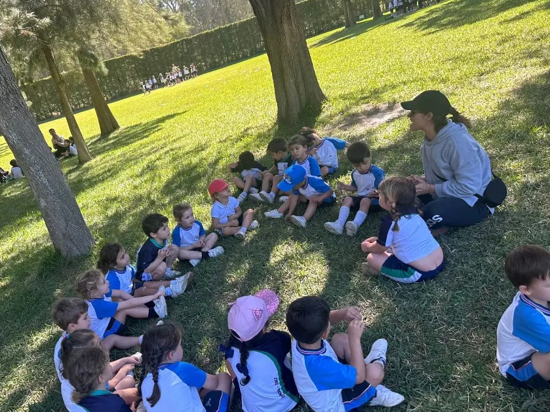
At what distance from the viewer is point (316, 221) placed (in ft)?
15.2

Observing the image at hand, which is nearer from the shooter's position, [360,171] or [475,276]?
[475,276]

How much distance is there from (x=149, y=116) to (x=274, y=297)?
52.7ft

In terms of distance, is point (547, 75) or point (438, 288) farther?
point (547, 75)

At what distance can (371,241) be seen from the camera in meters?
3.68

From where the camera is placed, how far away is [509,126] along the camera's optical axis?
5.13m

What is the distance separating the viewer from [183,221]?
4455 millimetres

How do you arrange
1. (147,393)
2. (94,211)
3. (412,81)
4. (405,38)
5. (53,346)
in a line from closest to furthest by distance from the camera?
(147,393) → (53,346) → (94,211) → (412,81) → (405,38)

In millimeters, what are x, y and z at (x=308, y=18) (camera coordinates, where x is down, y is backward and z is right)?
(-15850, -35712, 2769)

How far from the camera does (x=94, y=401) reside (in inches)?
90.4

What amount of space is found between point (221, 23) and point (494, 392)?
59.6m

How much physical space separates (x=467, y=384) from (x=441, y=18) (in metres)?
15.8

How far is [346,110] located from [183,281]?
519 centimetres

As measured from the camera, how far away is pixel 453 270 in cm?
329

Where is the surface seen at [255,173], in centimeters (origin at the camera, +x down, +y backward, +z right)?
(-44, -581, -27)

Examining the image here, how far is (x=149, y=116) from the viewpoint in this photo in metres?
17.4

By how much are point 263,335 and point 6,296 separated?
407 cm

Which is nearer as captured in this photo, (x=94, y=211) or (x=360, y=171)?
(x=360, y=171)

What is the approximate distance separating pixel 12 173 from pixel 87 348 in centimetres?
1328

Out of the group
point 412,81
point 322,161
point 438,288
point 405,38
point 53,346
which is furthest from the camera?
point 405,38

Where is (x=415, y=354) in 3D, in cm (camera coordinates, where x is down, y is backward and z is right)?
(93, -271, 88)

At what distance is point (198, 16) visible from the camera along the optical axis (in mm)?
55442

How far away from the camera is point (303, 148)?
481 cm
